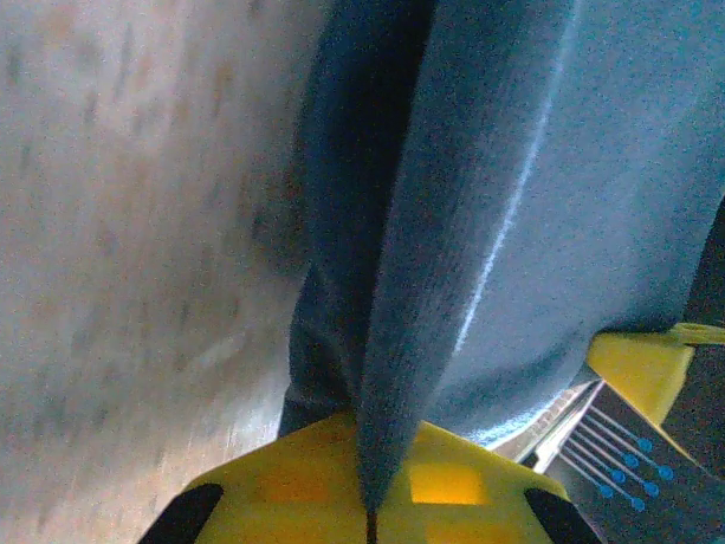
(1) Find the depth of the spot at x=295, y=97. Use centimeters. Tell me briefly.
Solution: I'd estimate 6.1 cm.
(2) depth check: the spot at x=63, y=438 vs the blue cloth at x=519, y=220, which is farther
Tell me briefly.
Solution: the blue cloth at x=519, y=220
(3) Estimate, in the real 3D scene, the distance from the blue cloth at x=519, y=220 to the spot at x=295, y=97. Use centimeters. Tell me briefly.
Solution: Best guess: 7.7 cm.
